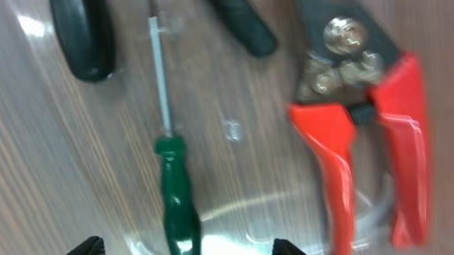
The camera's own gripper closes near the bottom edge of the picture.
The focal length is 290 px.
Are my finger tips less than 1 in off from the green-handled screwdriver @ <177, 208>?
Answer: No.
